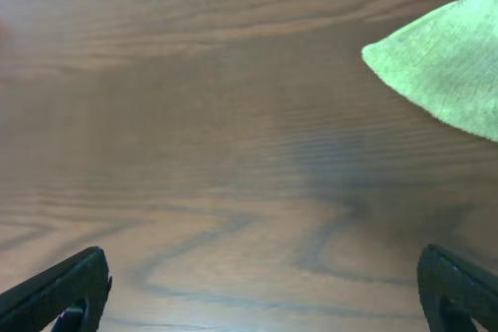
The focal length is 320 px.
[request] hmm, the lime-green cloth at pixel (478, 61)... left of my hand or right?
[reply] right
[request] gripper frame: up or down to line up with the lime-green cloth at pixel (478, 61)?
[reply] up
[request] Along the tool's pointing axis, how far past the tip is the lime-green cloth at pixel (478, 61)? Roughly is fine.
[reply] approximately 17 centimeters
